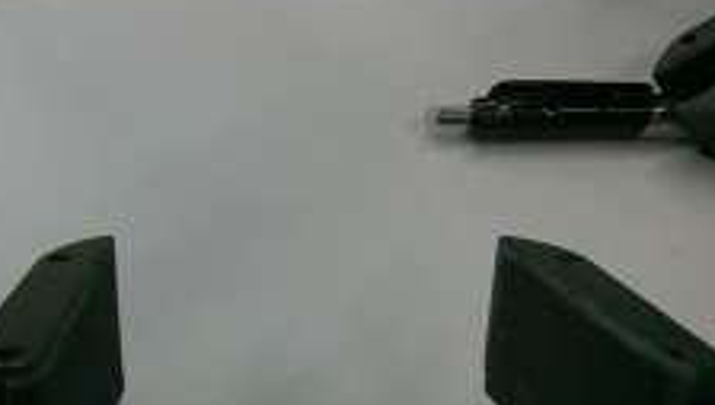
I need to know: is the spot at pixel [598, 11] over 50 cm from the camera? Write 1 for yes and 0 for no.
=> 0
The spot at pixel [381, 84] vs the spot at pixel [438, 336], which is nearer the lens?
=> The spot at pixel [438, 336]
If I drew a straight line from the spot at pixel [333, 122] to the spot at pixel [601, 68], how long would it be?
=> 8.3 cm
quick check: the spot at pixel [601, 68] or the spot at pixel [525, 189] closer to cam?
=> The spot at pixel [525, 189]
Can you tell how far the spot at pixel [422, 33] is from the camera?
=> 22.0 cm
